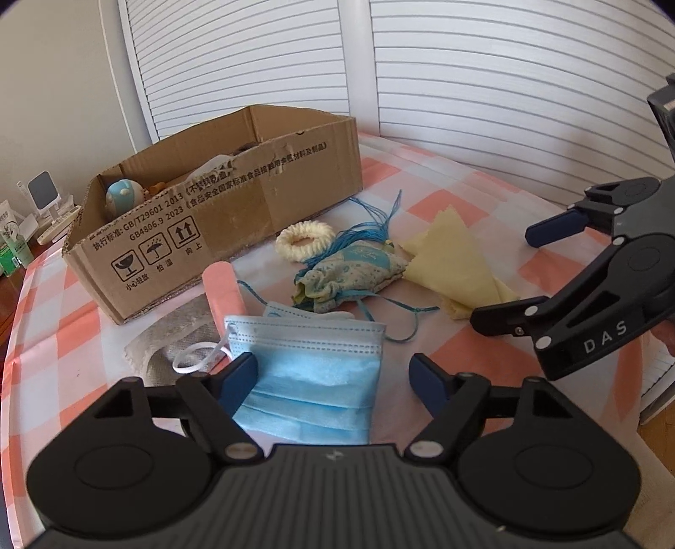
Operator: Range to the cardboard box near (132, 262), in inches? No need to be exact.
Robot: 7 in.
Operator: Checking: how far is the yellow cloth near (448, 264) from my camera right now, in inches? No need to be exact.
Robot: 7 in.
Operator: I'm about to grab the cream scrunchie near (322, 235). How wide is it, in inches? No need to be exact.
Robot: 2 in.
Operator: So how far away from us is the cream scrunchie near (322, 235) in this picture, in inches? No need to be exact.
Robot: 10 in.
